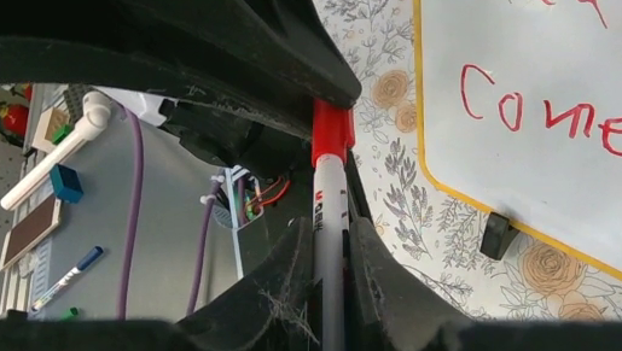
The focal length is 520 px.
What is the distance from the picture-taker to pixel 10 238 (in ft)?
2.743

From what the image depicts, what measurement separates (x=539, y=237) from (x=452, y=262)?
0.073 metres

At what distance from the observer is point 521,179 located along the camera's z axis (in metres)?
0.314

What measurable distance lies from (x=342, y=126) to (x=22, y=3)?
0.316 feet

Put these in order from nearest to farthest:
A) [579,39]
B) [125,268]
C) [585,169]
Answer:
[579,39] < [585,169] < [125,268]

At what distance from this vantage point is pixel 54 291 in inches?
27.40

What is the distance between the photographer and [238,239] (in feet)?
1.712

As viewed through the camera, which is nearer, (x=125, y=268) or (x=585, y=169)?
(x=585, y=169)

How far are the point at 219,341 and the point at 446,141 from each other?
30.8 cm

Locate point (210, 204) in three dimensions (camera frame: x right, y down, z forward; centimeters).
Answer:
(-10.6, 3.0, 56.1)

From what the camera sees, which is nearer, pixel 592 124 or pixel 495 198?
pixel 592 124

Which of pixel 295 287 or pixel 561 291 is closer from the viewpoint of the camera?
pixel 295 287

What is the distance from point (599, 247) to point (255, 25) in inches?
9.76

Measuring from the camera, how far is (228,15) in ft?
0.445

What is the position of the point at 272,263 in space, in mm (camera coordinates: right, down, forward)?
(-8, 18, 107)

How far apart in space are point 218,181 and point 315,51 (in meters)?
0.420

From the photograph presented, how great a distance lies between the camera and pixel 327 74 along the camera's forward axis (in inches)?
6.55

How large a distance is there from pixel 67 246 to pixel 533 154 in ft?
2.115

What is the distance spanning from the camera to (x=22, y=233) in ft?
2.661

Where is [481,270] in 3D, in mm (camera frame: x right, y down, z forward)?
(120, 67, 363)

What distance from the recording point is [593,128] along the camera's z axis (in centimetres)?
26.0

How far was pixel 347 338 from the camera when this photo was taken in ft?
0.348

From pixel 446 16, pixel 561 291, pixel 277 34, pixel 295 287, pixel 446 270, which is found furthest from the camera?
pixel 446 270
